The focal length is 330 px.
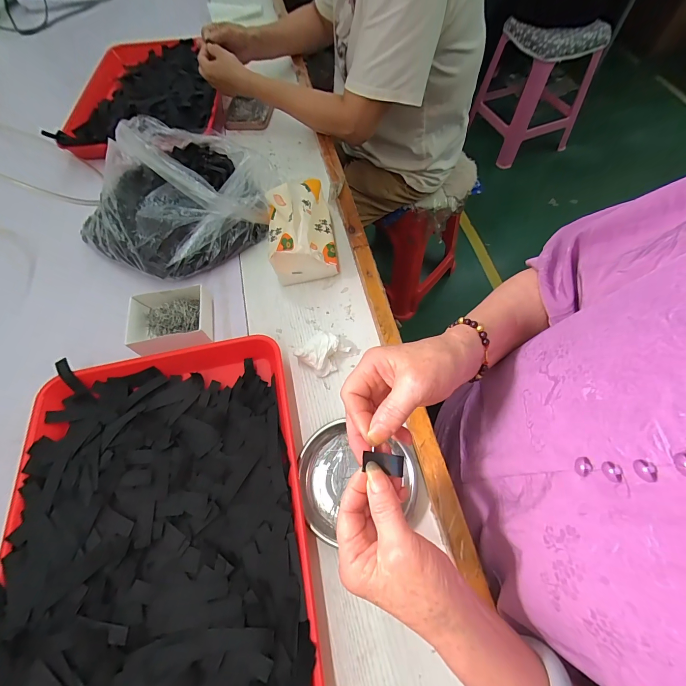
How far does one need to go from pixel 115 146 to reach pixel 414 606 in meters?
0.664

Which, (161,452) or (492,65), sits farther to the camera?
(492,65)

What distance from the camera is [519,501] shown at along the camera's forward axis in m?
0.271

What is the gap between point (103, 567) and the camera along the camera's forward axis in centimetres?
32.5

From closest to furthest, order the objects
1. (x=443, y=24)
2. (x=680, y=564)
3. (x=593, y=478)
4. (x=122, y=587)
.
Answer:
1. (x=680, y=564)
2. (x=593, y=478)
3. (x=122, y=587)
4. (x=443, y=24)

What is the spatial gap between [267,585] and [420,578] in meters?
0.182

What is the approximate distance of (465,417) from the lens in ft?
1.315

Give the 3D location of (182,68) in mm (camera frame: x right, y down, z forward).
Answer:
(-374, -638, 768)

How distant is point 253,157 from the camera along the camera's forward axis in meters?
0.541

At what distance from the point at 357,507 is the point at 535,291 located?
0.896ft

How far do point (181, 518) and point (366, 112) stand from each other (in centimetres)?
62.6

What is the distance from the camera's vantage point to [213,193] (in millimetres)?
471

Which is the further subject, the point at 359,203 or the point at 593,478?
the point at 359,203

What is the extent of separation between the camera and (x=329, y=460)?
0.393 meters

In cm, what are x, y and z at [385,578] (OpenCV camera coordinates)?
(2.7, 15.0, 21.4)

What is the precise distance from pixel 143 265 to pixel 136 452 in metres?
0.267

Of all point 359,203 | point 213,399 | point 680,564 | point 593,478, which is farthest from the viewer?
point 359,203

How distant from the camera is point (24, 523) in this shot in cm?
34.8

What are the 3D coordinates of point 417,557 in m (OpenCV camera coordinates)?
(0.047, 0.137, 0.213)

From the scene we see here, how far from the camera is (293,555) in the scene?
330mm

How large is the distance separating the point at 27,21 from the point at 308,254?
1.283 meters

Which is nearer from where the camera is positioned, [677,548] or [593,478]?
[677,548]

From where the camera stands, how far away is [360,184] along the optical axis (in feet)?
2.507
